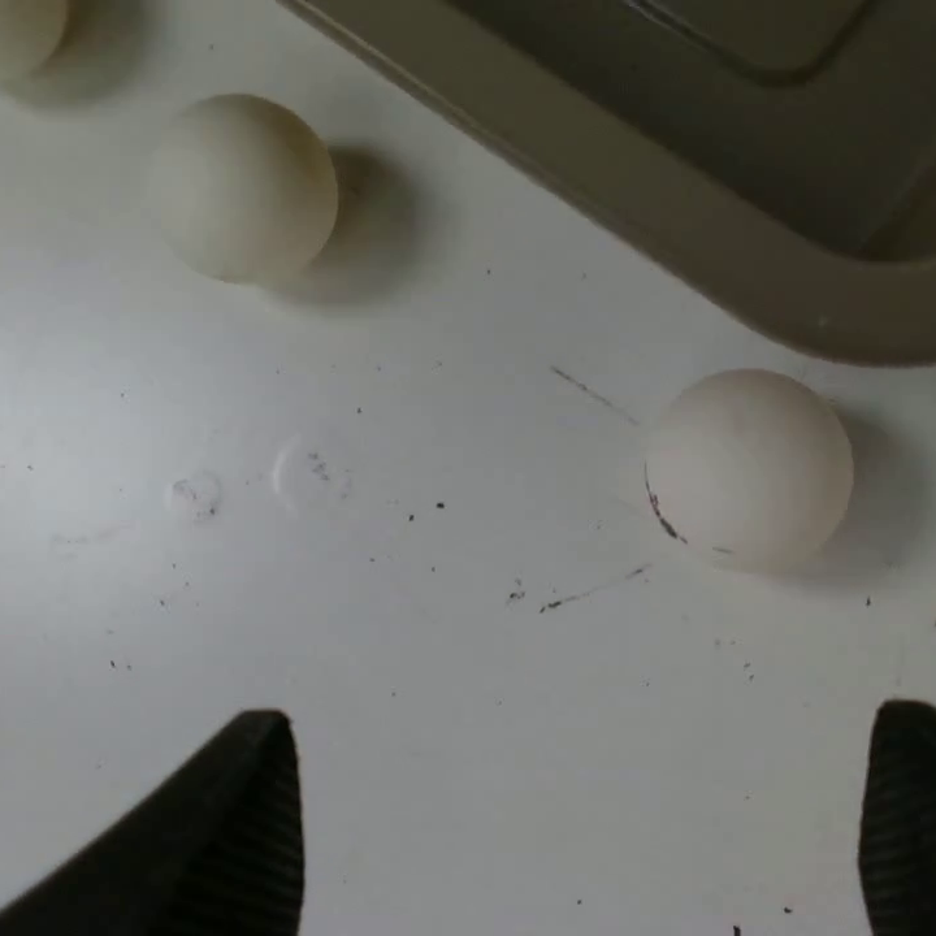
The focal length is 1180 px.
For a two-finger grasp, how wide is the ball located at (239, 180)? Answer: 3.9 centimeters
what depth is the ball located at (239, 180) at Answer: 23.8 centimeters
